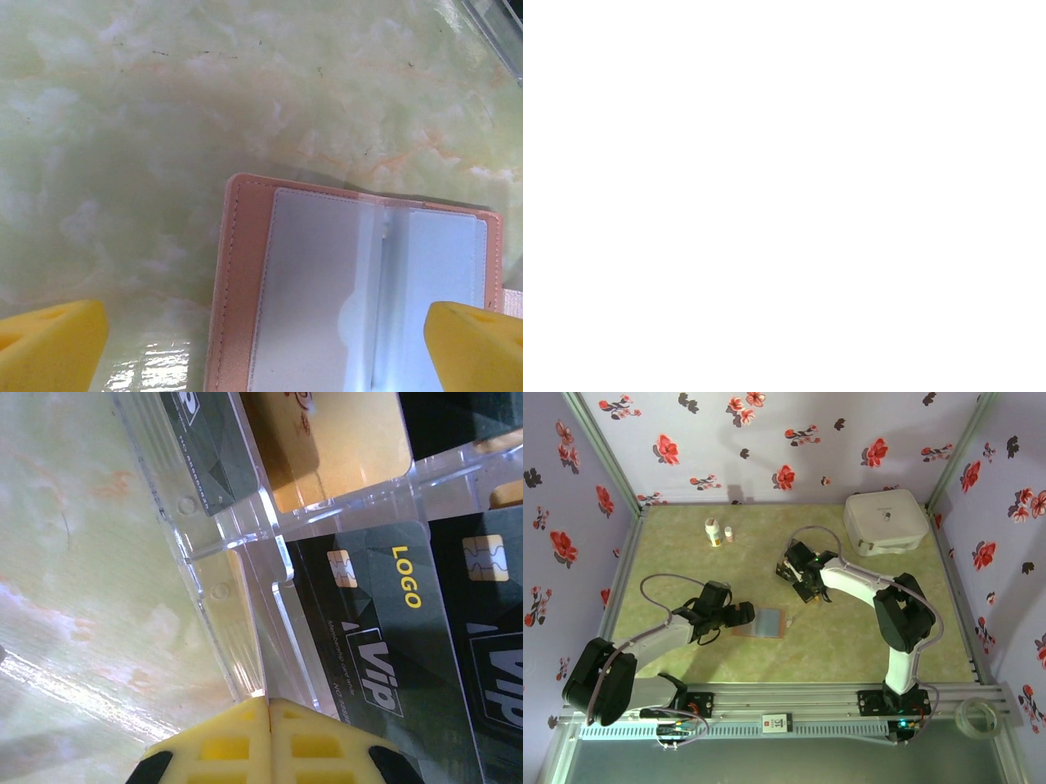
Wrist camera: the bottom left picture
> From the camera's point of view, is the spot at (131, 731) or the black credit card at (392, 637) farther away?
the spot at (131, 731)
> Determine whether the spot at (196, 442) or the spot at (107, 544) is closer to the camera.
the spot at (196, 442)
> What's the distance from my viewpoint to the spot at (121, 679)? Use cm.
13.2 cm
